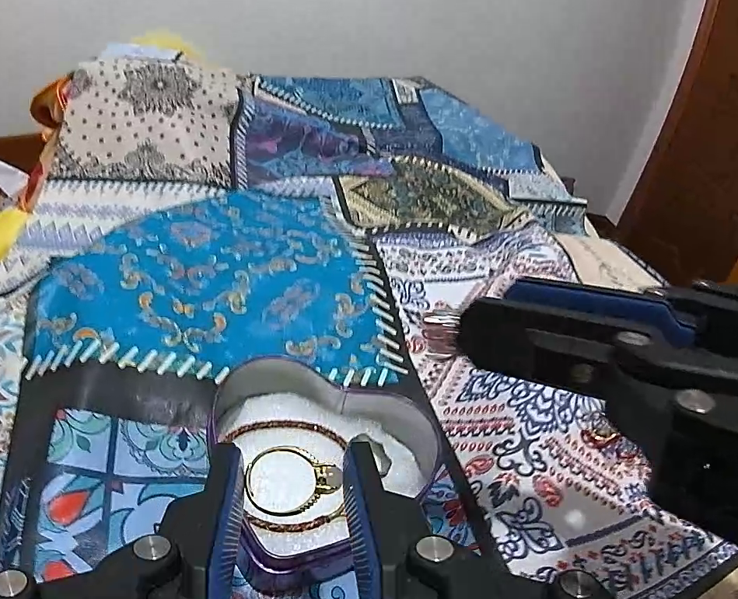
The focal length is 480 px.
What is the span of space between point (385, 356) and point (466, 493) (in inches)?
4.19

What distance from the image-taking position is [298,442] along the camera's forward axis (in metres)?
0.198

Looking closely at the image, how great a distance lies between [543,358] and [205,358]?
188 millimetres

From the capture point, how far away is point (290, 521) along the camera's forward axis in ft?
0.545

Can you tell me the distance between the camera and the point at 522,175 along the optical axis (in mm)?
756

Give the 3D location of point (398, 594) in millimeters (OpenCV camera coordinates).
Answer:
(7, 48, 68)

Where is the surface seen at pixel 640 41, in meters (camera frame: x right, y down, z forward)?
(1.223, -1.128, 1.617)

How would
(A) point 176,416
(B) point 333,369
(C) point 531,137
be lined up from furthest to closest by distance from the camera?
(C) point 531,137 > (B) point 333,369 > (A) point 176,416

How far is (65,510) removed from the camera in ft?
0.505

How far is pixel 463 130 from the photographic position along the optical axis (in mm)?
779

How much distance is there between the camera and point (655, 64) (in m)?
1.710

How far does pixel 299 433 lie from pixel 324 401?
0.074 feet

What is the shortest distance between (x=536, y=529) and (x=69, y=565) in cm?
19.1

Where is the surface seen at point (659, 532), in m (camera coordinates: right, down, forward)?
(0.140, 0.102, 0.173)

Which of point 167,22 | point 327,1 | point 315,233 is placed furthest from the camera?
point 327,1

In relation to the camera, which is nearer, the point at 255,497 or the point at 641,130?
the point at 255,497

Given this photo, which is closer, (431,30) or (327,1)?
(327,1)

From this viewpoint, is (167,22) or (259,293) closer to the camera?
(259,293)

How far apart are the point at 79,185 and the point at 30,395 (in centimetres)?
35.2

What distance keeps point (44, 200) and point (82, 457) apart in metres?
0.391

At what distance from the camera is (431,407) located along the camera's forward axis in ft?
0.853

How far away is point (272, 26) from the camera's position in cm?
125.3

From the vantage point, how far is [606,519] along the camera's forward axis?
0.179 metres
